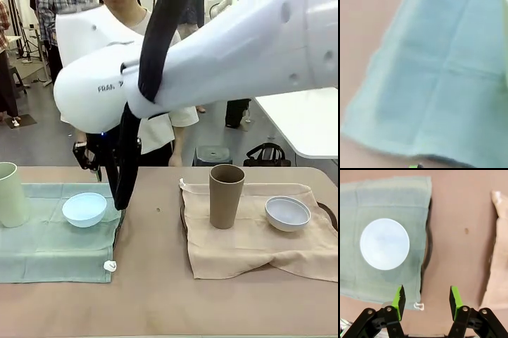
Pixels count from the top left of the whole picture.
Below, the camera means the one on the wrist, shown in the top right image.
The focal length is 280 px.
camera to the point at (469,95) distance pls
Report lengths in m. approx. 0.257m
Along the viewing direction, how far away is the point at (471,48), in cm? approx. 27.0cm
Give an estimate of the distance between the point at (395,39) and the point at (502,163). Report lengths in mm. approx. 158mm
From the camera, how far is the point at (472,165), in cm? approx. 22.5cm
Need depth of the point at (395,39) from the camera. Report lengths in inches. approx. 11.0in
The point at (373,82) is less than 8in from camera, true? no
